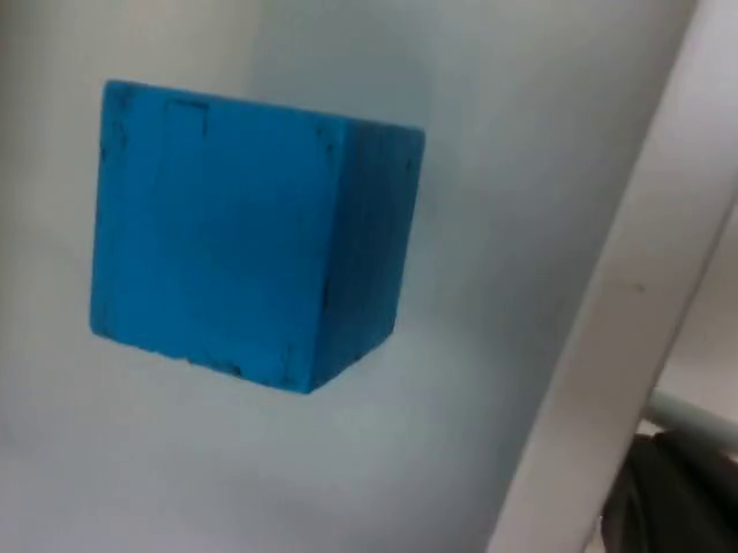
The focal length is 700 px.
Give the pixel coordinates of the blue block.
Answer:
(247,230)

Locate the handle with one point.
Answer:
(692, 409)

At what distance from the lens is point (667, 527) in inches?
3.45

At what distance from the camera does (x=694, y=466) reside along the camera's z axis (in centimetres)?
10.3
